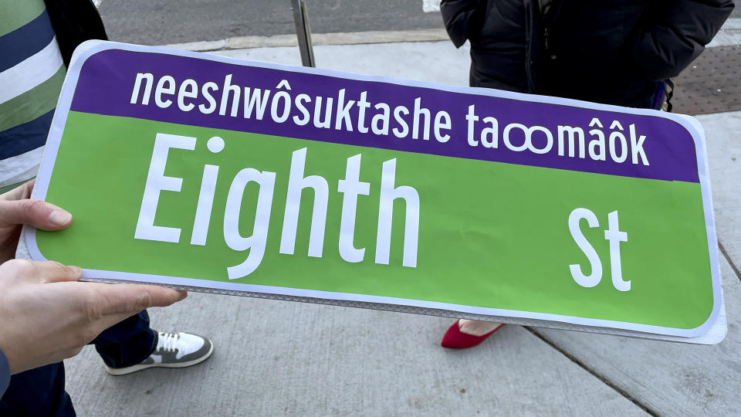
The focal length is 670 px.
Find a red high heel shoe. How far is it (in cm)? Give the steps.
Pixel: (463, 337)
Endpoints: (440, 342), (503, 325)
Apparent size = sqrt((503 - 440)^2 + (342 - 325)^2) = 65 px
Physical size ≈ 15.2 cm
Distance from the camera = focal length * physical size / apparent size = 670 * 15.2 / 65 = 156.7 cm
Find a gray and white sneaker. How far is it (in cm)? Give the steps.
Pixel: (172, 353)
Endpoints: (106, 370), (211, 343)
Apparent size = sqrt((211 - 106)^2 + (370 - 343)^2) = 108 px
Physical size ≈ 24.6 cm
Distance from the camera = focal length * physical size / apparent size = 670 * 24.6 / 108 = 152.6 cm
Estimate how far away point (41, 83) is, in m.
1.17
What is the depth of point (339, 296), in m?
0.96
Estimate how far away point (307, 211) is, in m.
0.98
